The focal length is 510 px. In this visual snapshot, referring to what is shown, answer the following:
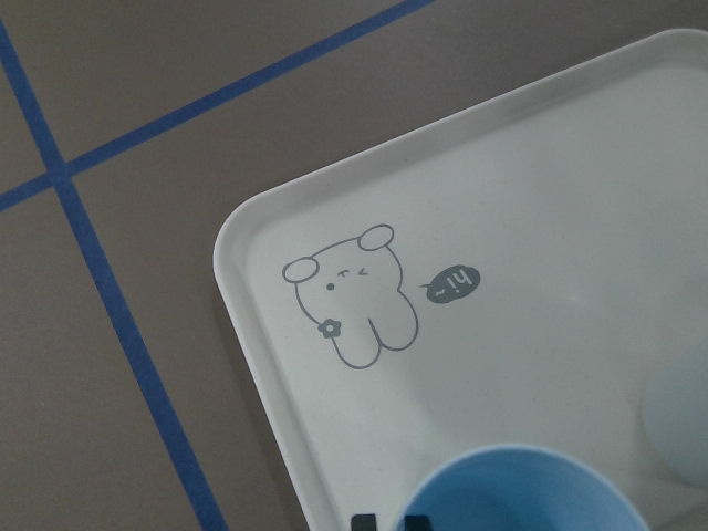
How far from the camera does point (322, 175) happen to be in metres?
0.269

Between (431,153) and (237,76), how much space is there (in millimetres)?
123

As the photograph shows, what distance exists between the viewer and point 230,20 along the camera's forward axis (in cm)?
31.3

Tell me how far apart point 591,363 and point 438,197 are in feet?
0.357

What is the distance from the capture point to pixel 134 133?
0.288 m

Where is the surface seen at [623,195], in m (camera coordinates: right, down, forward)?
(0.139, -0.038, 0.267)

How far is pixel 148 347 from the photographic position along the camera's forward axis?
0.812 feet

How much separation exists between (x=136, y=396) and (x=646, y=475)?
0.757 ft

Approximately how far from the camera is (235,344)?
0.247 metres

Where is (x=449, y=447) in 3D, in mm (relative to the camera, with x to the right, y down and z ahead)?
(42, 79, 228)

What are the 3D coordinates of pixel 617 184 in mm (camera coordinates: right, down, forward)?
(138, -44, 269)

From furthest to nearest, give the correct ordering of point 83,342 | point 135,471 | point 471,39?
point 471,39 → point 83,342 → point 135,471

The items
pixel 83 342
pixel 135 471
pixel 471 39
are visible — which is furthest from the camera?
pixel 471 39

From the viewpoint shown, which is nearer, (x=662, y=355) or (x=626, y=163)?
(x=662, y=355)

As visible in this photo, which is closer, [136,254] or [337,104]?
[136,254]

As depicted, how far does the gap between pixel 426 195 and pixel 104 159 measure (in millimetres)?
177

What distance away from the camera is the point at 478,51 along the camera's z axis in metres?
0.301

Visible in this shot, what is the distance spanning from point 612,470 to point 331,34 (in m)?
0.274

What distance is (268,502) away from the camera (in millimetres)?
224

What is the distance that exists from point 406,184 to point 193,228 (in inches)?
4.50

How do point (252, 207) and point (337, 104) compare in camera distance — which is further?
point (337, 104)

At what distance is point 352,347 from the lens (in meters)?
0.244

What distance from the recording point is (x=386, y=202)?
269 millimetres
